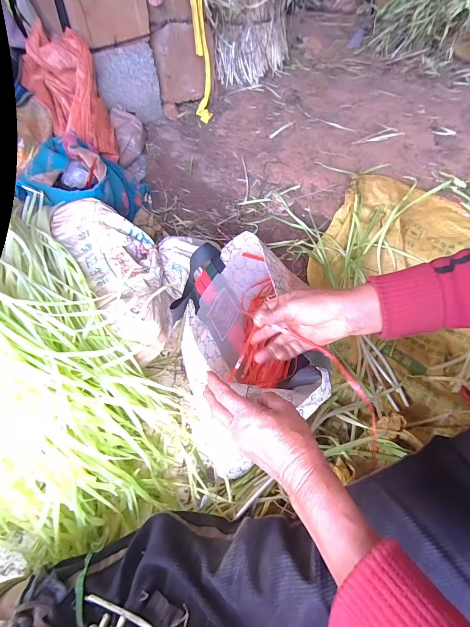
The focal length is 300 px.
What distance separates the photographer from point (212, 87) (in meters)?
1.051

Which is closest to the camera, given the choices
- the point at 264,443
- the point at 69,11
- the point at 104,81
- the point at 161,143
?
the point at 264,443

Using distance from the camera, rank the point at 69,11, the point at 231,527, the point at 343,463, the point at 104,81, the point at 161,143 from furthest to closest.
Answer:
the point at 161,143 → the point at 104,81 → the point at 69,11 → the point at 343,463 → the point at 231,527

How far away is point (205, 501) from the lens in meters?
0.446

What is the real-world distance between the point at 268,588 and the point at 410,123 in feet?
3.765

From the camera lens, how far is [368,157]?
83.2cm

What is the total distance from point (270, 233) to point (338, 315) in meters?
0.492

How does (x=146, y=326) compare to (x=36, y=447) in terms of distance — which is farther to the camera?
(x=146, y=326)

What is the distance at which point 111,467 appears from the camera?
420 mm

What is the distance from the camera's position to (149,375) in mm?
560

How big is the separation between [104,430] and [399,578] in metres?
0.364

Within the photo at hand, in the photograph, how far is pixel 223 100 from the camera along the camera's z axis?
1031 mm

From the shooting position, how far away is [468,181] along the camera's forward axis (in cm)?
76.4

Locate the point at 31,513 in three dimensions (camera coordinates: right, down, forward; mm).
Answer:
(-273, 269, 409)

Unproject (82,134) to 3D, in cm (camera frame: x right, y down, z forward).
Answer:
(-38.0, -44.7, 76.0)

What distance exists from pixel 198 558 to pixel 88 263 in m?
0.466

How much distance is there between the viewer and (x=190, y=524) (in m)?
0.396

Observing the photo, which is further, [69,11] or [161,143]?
[161,143]

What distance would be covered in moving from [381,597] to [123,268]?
19.90 inches

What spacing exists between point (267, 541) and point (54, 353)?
34.1 centimetres

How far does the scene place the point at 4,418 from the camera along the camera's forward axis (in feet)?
1.262

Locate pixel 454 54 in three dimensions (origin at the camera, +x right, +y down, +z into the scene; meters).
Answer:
(0.742, -0.876, 1.029)
